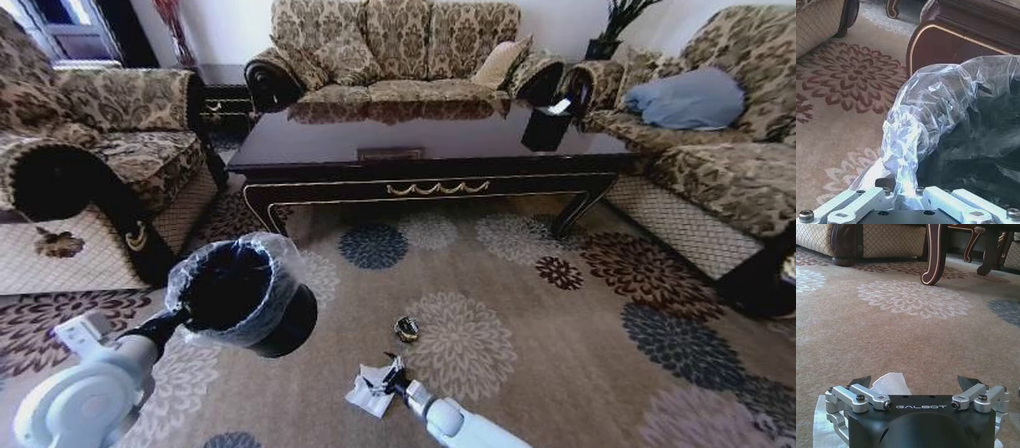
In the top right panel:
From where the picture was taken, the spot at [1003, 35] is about 29in away.
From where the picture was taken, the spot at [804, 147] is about 34in away.
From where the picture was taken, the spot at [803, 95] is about 42in away.
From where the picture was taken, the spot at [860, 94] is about 47in away.
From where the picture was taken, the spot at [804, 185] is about 30in away.
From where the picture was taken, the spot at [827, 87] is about 45in away.
